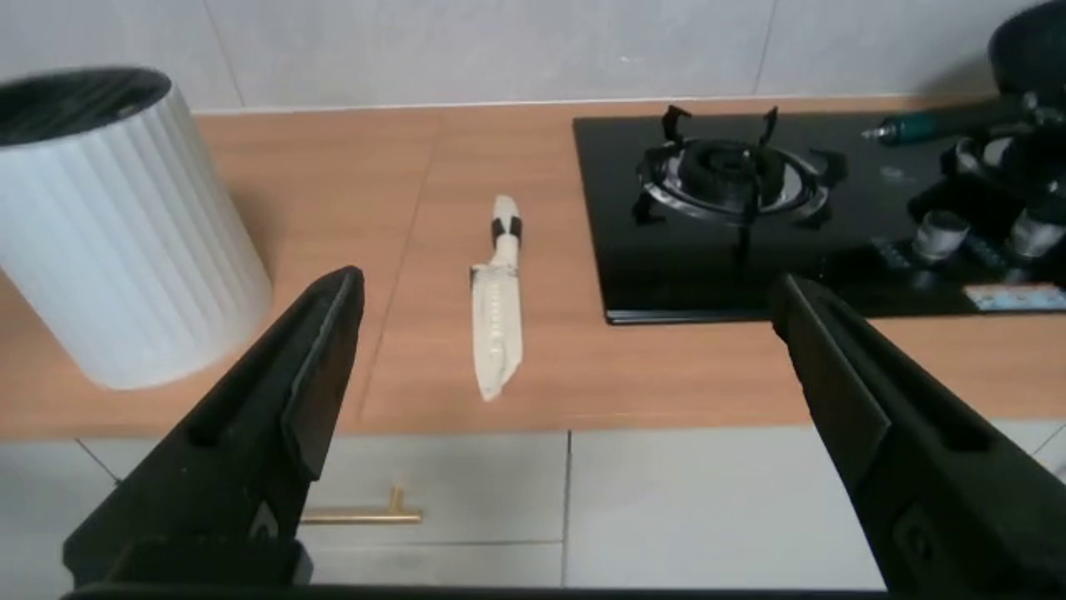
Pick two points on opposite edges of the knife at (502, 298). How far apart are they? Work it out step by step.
Actual span ~ 4.1 cm
Edge pixels: (472, 298), (520, 298)
Apparent span = 520 - 472 = 48 px
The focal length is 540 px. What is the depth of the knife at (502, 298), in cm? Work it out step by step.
Depth = focal length * actual span / apparent span = 540 * 4.1 / 48 = 46.1 cm
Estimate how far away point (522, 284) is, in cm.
49.3
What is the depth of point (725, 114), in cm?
77.0
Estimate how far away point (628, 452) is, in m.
0.41
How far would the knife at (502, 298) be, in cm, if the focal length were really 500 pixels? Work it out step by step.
Depth = focal length * actual span / apparent span = 500 * 4.1 / 48 = 42.7 cm
